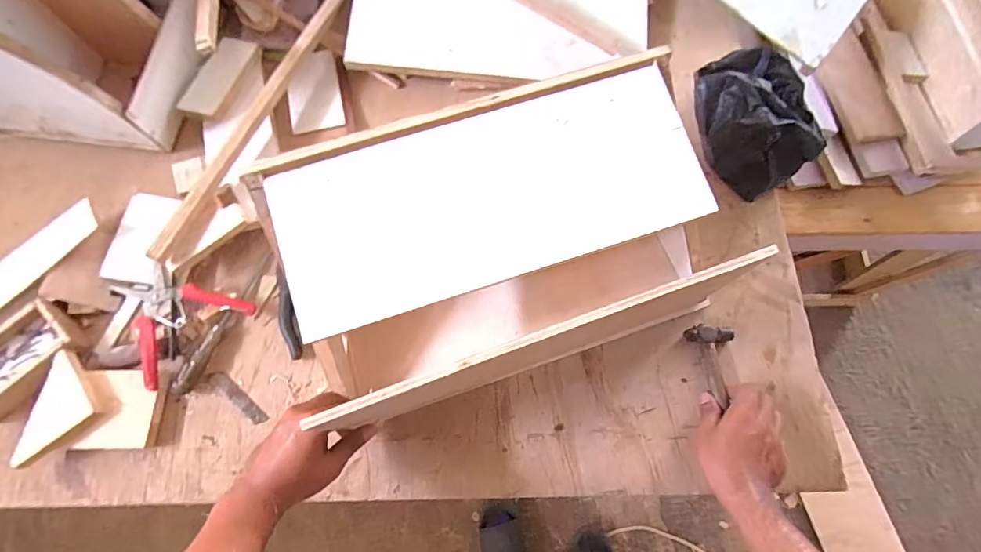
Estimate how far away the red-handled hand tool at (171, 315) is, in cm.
61.1
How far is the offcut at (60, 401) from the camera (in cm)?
55.8
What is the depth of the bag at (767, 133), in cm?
65.9
